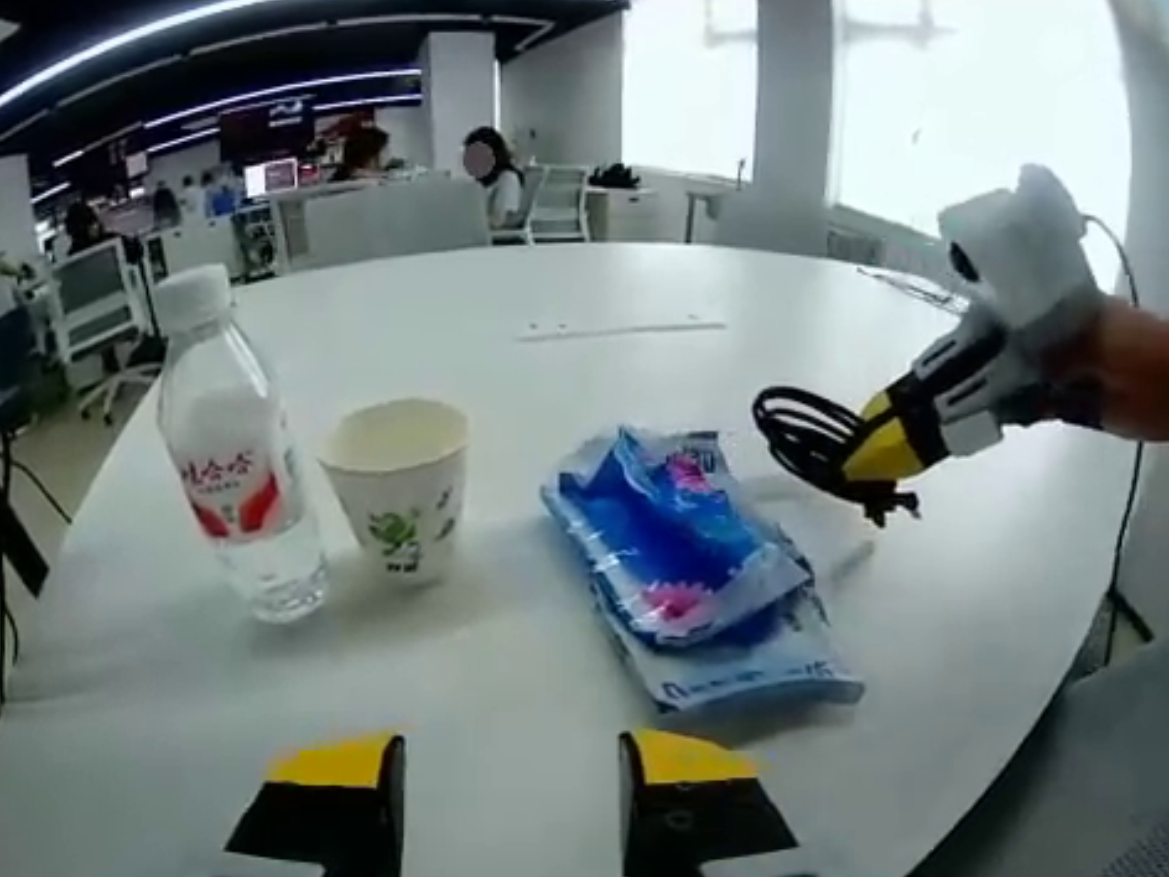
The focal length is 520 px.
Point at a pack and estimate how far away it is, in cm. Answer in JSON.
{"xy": [699, 566], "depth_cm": 24.4}
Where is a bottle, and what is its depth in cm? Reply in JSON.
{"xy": [241, 454], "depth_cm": 19.2}
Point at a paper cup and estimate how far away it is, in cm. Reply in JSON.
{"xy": [399, 489], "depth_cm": 22.9}
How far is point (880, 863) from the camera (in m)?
0.139
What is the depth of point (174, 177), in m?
3.791
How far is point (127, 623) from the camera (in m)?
0.246
